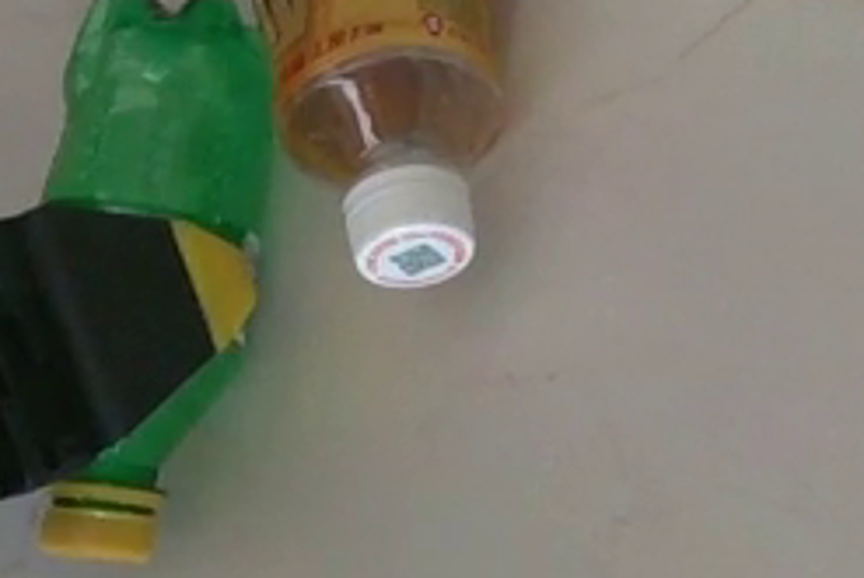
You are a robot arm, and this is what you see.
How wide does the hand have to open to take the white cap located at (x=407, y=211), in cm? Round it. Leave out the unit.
3

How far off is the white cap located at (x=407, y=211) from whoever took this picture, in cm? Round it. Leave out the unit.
32

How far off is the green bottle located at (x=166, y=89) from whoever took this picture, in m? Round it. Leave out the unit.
0.38

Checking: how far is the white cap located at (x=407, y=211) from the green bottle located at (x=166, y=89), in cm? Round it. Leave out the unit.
10

